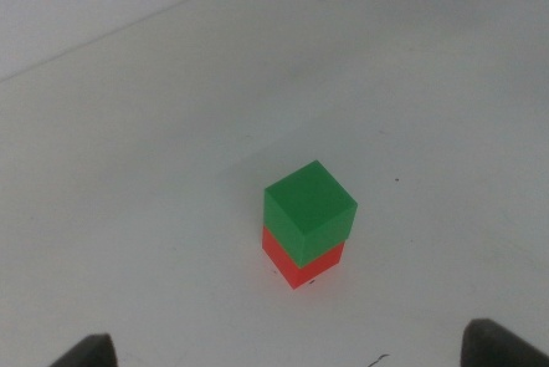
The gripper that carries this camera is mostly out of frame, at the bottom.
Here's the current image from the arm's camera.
Compared with the fingertips, the green cube sits off to the side by 21 mm right.
In this image, the depth of the green cube is roughly 404 mm.
